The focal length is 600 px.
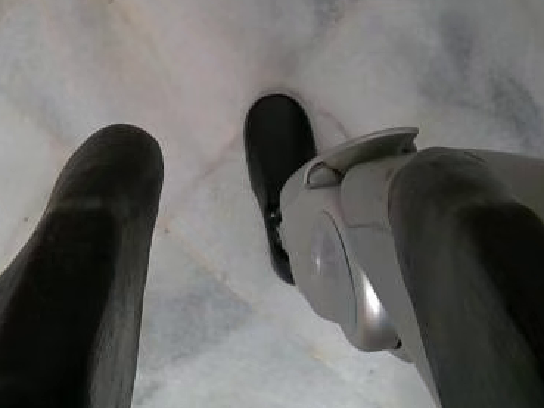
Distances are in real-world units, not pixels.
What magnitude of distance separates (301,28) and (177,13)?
0.425 feet

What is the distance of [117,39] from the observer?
1.992 ft

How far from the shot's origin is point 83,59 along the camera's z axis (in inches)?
23.99

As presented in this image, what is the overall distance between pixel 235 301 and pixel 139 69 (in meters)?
0.266

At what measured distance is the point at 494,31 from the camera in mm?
619

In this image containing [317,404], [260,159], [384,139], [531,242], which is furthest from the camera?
[317,404]

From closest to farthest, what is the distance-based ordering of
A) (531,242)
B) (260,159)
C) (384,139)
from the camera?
(531,242) → (384,139) → (260,159)

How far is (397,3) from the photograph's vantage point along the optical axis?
610mm

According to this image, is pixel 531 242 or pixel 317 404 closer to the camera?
pixel 531 242

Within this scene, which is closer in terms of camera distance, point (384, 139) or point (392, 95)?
point (384, 139)

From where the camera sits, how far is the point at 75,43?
60.6 cm

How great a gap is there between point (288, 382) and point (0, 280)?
0.634 m

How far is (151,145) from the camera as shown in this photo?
0.103 meters

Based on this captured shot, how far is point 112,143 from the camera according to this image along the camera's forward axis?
0.096 m

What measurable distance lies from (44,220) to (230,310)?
1.946 ft

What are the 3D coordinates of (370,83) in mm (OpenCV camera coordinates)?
(102, -126, 624)

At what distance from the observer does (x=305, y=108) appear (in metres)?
0.626

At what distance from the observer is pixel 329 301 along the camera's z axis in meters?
0.319

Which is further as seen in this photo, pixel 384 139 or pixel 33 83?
pixel 33 83

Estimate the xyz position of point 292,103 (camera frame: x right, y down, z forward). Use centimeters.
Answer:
(2.0, -10.2, 60.9)

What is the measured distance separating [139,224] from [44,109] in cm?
58.3

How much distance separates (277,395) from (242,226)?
0.623 ft

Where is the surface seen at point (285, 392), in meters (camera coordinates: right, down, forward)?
(0.012, 0.203, 0.674)
